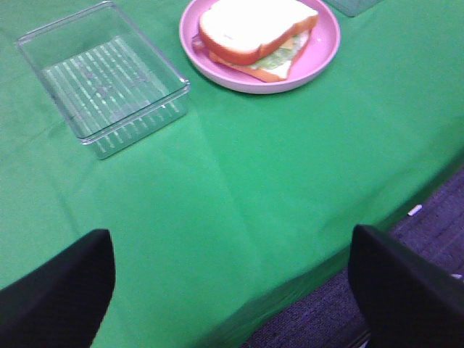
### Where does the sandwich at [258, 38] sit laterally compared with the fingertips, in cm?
Right by 3.9 centimetres

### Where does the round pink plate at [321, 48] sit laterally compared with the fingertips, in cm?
Right by 12.7 centimetres

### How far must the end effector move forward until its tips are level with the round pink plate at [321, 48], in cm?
39.5 centimetres

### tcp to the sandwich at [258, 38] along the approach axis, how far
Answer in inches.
13.9 inches

